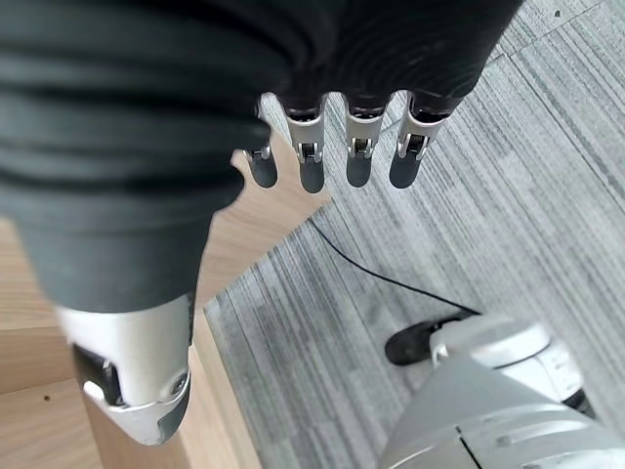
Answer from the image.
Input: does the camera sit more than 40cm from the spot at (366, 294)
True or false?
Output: true
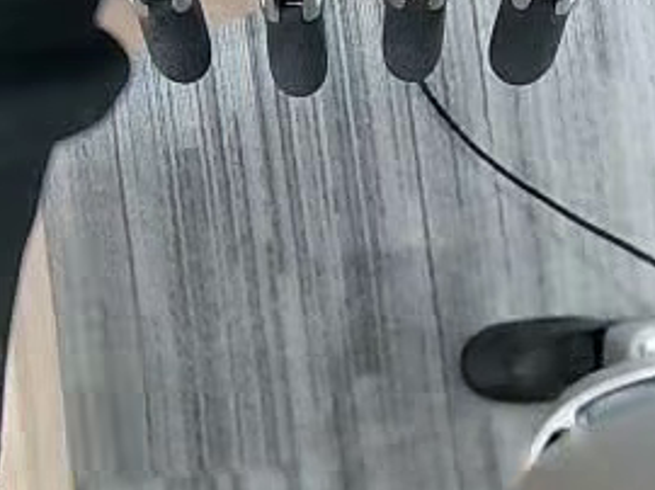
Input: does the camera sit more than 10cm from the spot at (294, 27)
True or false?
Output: true
